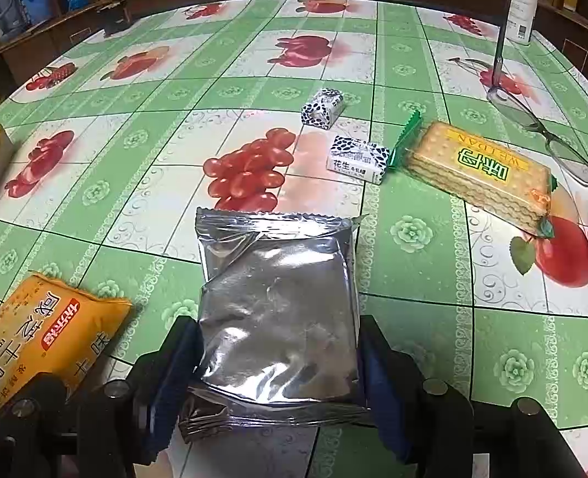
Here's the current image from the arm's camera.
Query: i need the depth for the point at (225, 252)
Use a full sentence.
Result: In camera coordinates, the point at (225, 252) has a depth of 13.0 centimeters.
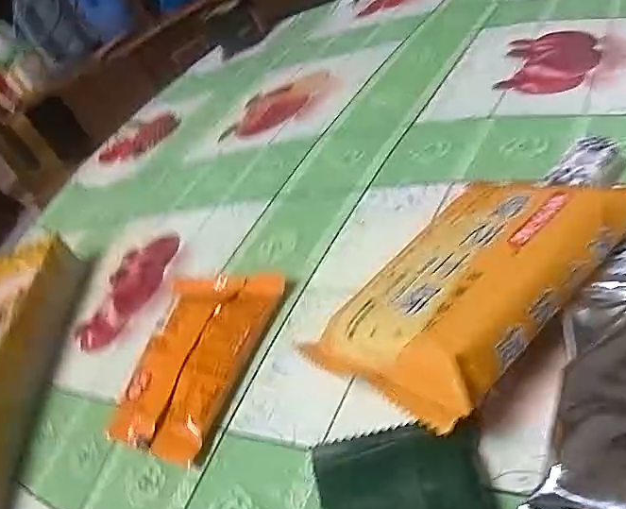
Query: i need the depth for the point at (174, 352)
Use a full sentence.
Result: In camera coordinates, the point at (174, 352) has a depth of 24.3 centimeters.
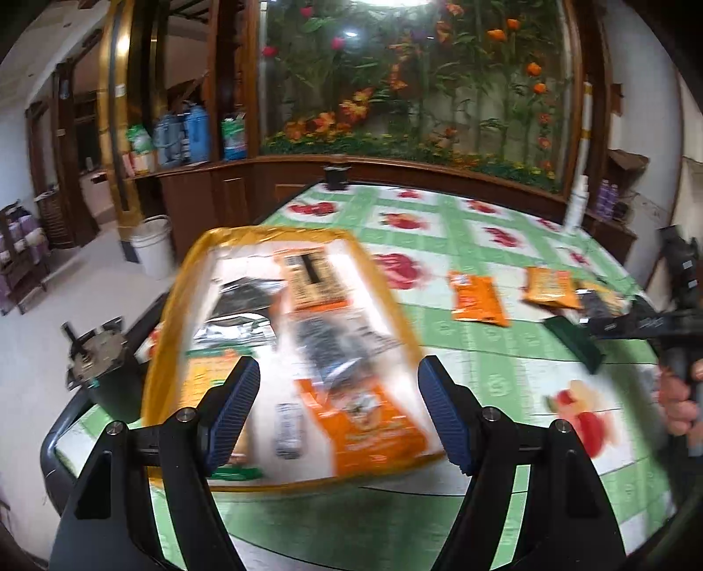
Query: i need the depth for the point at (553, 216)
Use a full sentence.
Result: In camera coordinates, the point at (553, 216) has a depth of 110.5 centimeters.
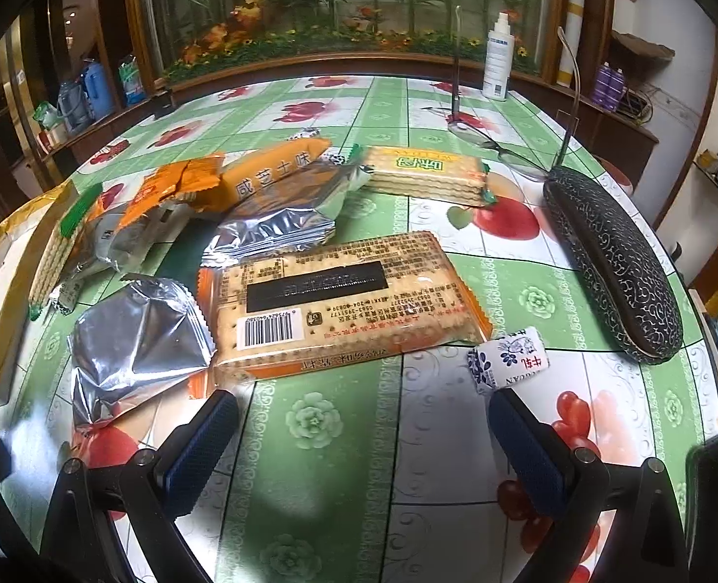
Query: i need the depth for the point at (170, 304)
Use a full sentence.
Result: In camera coordinates, the point at (170, 304) has a depth of 10.8 centimeters.
